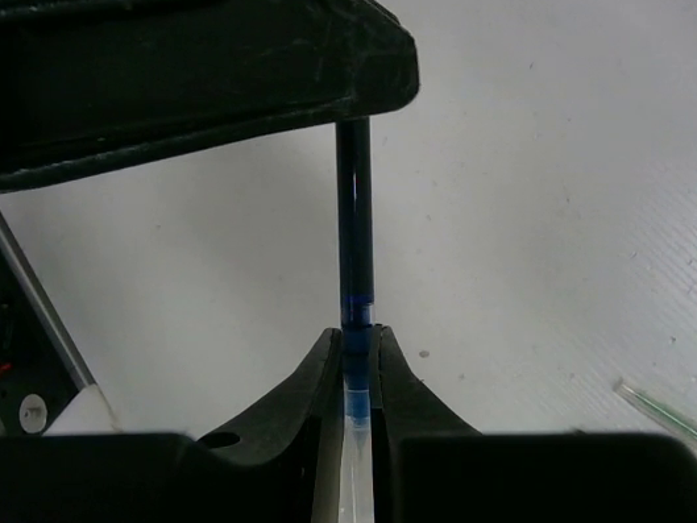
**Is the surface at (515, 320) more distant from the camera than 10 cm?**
yes

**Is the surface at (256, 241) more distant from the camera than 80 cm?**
no

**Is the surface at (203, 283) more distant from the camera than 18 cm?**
yes

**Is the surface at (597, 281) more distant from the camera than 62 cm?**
no

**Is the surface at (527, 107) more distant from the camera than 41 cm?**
no

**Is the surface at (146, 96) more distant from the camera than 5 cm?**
yes

